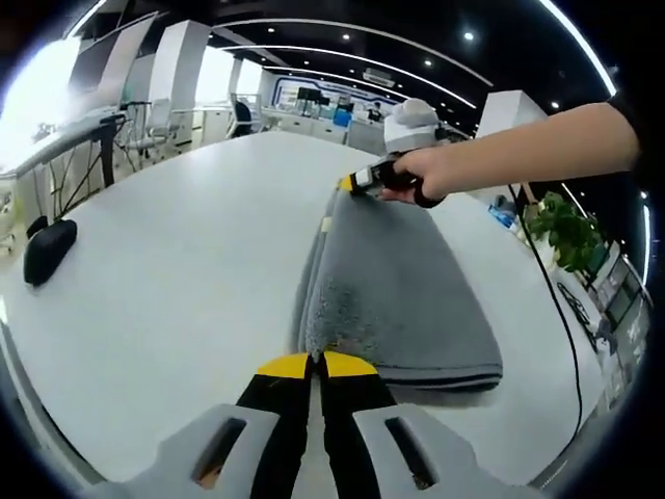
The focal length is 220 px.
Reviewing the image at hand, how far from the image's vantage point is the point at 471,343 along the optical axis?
0.445ft

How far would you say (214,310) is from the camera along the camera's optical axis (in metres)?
0.140

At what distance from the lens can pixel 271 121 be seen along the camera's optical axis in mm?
2489

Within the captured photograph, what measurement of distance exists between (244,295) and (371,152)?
243.7 cm

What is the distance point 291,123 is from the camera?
241.0cm

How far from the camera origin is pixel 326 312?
0.447 feet

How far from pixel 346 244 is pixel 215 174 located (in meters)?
0.281

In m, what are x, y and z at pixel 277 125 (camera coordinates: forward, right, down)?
(2.475, -0.626, -1.666)

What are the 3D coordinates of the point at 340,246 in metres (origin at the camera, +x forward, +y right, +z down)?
(0.200, 0.013, -0.006)

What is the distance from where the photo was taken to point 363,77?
4780mm

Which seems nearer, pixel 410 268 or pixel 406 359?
pixel 406 359

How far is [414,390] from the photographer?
0.393 feet

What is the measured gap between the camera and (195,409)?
0.271ft

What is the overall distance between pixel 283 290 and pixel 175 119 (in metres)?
3.938

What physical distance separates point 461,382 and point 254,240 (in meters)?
0.222

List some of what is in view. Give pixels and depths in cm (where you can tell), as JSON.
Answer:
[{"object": "cable", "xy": [560, 312]}, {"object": "potted plant", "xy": [566, 234]}, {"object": "black mouse", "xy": [47, 252]}, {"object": "white table", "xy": [187, 260], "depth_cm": 16.8}, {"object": "grey towel", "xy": [400, 296], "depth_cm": 16.4}]

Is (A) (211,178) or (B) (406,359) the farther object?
(A) (211,178)

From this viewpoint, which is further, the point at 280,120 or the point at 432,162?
the point at 280,120
